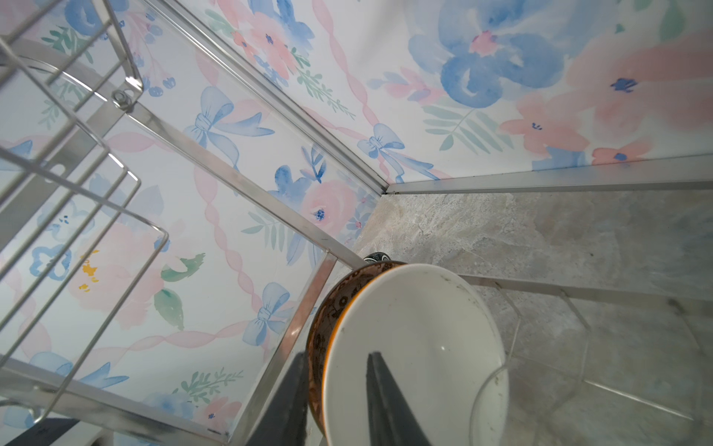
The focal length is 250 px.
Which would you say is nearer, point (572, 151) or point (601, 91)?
point (601, 91)

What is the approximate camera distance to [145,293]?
1.638 feet

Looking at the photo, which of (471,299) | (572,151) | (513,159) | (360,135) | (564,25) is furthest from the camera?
(360,135)

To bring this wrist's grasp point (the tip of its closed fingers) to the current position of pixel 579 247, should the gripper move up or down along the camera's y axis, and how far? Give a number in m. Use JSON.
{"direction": "up", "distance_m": 0.032}

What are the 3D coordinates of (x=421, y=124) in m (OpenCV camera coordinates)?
(0.119, -0.130, 0.350)

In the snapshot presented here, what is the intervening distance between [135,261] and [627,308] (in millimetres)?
667

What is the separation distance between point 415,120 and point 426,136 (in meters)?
0.030

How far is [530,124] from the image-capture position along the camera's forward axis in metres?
0.246

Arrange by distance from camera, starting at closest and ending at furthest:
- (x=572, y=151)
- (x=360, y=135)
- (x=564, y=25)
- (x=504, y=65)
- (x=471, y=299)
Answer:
(x=471, y=299), (x=564, y=25), (x=504, y=65), (x=572, y=151), (x=360, y=135)

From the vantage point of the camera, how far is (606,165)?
0.227 meters

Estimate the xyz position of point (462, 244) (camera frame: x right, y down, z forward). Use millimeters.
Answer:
(151, 24, 298)

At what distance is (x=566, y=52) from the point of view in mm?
183

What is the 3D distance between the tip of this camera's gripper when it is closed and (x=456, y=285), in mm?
87

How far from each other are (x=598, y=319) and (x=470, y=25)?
8.95 inches

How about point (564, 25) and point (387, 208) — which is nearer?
point (564, 25)

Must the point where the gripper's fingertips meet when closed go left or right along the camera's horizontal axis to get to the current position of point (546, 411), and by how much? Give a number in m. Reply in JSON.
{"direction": "right", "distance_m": 0.140}

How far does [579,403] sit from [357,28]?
14.04 inches

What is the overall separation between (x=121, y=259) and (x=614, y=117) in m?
0.709

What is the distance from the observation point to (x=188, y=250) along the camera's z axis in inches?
20.44

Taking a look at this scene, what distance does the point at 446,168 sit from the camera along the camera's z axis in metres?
0.403

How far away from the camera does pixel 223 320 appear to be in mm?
554

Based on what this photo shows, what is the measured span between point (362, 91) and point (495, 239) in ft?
0.852

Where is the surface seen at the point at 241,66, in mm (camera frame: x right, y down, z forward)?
(-192, -294, 503)

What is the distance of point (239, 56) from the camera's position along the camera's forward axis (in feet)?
1.627

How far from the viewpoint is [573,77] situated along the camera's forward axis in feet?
0.630

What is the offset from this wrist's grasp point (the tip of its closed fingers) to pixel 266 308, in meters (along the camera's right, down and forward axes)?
(-0.164, 0.137, 0.489)

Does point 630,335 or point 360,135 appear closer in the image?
point 630,335
